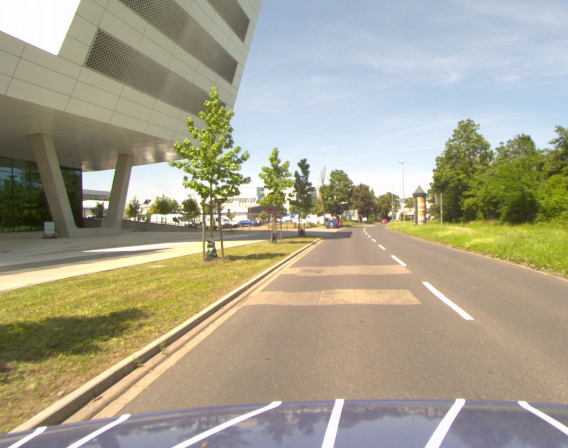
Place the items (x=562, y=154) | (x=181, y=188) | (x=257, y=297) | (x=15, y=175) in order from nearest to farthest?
1. (x=257, y=297)
2. (x=181, y=188)
3. (x=15, y=175)
4. (x=562, y=154)

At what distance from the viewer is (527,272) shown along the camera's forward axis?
9017 millimetres

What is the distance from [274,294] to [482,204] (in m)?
49.7

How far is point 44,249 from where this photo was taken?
1977 cm

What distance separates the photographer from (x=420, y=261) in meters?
11.5

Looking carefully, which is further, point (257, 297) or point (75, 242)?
point (75, 242)

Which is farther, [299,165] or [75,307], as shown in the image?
[299,165]

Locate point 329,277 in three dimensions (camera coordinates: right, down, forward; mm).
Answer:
(1329, 1481, 9710)

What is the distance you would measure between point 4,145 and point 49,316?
2667 cm

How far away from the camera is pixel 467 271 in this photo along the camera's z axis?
9.18 m

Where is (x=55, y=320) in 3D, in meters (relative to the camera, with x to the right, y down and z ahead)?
(-3.39, 1.47, 6.10)

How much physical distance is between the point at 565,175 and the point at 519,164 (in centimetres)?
460

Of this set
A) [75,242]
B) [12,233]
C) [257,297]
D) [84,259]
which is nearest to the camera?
[257,297]

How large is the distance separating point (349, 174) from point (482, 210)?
25604mm

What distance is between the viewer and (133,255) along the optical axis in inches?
664

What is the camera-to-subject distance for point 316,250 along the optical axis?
58.8 feet

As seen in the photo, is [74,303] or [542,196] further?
[542,196]

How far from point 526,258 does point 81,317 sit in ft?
37.6

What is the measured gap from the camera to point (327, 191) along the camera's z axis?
65029 millimetres

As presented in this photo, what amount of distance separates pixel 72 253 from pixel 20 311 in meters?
13.5

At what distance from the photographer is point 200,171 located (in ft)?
37.3

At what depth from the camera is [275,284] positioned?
9.09m

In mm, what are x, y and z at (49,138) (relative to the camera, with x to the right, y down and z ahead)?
(-14749, -5516, 25825)
